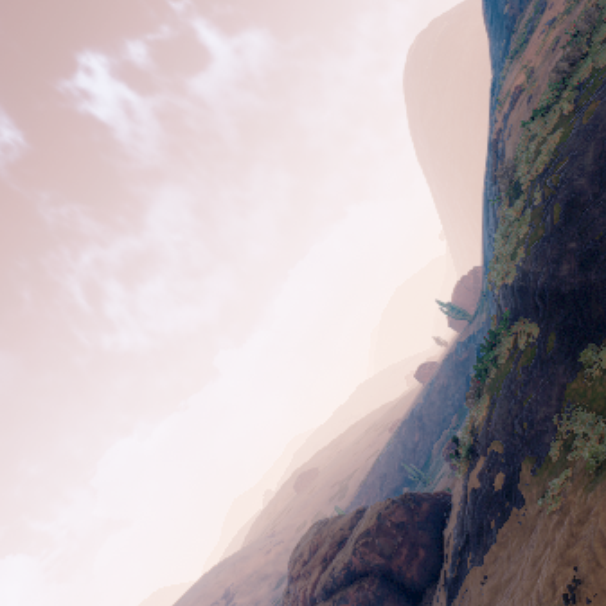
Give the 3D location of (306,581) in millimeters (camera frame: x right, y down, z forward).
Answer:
(87, 10693, 24113)

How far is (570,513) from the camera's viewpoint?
11.3m

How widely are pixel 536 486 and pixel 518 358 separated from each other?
3442 mm

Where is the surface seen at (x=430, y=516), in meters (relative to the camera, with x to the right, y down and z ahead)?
(4.30, 7.08, 20.86)

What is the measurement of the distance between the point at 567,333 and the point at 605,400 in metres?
2.58

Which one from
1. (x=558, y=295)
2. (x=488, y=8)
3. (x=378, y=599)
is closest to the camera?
(x=558, y=295)

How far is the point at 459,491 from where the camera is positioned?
1765 centimetres

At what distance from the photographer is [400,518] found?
2085cm

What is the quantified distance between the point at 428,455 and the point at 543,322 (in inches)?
1986

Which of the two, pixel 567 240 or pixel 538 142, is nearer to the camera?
pixel 567 240

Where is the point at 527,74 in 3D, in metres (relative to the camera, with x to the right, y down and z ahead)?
(10.94, -11.26, 27.40)

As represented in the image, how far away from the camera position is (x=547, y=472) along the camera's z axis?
13645mm

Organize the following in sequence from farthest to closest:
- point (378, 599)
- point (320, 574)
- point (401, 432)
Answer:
1. point (401, 432)
2. point (320, 574)
3. point (378, 599)

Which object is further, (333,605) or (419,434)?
(419,434)

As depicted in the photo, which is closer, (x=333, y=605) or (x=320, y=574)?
(x=333, y=605)

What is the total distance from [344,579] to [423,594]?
115 inches

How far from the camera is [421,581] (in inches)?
782

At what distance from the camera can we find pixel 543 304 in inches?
608

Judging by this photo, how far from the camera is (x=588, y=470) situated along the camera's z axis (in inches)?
453

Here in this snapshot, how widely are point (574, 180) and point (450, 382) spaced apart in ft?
164

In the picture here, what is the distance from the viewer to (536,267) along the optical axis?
51.8ft

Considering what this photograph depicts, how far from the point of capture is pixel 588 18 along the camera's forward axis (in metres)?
19.0

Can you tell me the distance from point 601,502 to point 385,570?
1167 cm
